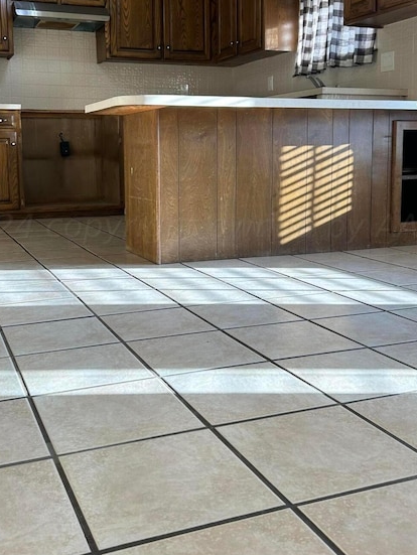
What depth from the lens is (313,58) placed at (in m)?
5.14

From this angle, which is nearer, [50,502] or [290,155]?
[50,502]

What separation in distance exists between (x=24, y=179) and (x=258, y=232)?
3.19 m

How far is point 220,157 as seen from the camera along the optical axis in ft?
10.6

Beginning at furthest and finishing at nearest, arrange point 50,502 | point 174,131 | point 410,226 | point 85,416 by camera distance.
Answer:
point 410,226 → point 174,131 → point 85,416 → point 50,502

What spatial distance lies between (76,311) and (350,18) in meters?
2.97

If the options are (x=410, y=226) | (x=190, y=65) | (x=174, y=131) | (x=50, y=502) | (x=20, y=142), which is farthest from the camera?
(x=190, y=65)

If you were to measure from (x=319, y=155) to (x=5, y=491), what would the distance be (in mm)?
2704

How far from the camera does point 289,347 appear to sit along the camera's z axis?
1.86 m

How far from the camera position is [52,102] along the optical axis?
5.96m

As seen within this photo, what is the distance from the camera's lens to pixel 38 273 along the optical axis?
2.98 meters

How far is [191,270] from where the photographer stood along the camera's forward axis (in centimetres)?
304

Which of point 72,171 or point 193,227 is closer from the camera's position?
point 193,227

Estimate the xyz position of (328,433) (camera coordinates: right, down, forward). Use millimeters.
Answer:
(234, 303, 1303)

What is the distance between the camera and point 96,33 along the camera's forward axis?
19.8ft

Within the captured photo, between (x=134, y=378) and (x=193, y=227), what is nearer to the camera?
(x=134, y=378)

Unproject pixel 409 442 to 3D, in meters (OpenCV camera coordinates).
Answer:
(0.38, 0.31, 1.27)

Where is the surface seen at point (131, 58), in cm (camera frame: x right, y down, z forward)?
(-72, -204, 589)

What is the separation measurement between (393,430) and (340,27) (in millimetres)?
4155

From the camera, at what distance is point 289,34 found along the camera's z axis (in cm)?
535

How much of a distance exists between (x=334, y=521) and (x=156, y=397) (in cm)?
57

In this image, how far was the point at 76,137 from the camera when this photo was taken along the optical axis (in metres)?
5.91

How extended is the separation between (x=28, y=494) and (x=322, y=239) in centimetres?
266
